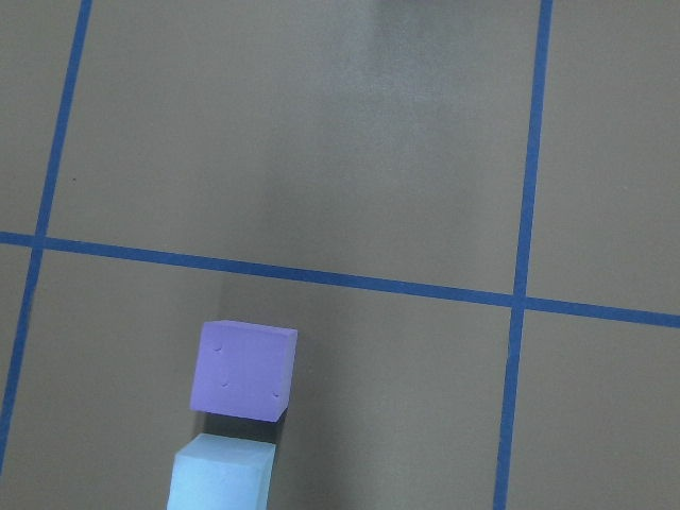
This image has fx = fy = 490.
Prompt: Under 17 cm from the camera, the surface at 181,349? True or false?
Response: False.

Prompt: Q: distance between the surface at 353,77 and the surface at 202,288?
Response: 21.8 cm.

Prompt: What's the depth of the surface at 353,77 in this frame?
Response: 41.7 cm.

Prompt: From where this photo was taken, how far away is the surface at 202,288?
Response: 40.3 cm.

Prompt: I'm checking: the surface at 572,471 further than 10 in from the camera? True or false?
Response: True.

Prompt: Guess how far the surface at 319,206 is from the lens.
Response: 40.7 cm.

